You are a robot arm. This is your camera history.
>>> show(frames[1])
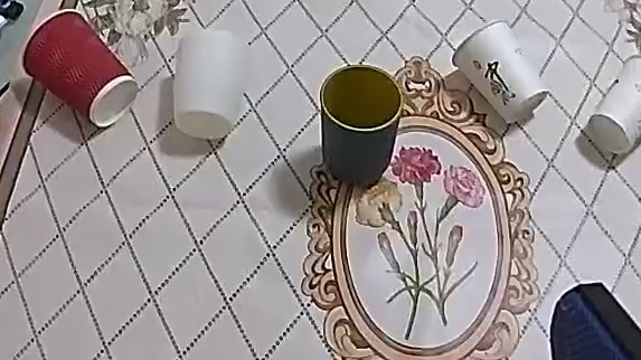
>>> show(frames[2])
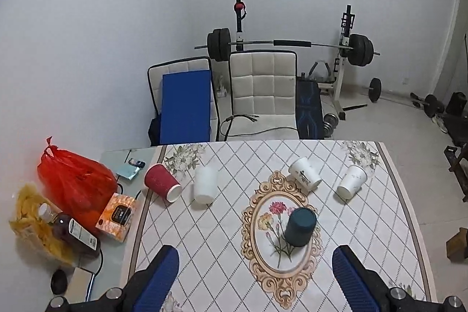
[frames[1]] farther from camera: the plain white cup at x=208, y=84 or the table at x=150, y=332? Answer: the plain white cup
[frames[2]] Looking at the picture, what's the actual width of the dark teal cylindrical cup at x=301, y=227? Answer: 2.5 inches
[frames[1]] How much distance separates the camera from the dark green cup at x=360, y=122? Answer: 23.8 inches
